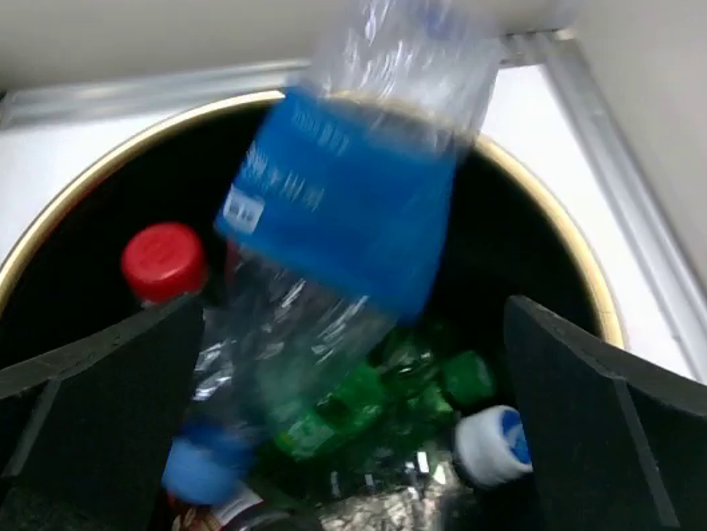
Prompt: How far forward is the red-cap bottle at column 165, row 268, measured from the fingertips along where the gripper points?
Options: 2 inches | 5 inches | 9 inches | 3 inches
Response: 2 inches

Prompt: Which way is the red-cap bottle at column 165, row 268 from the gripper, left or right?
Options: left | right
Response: left

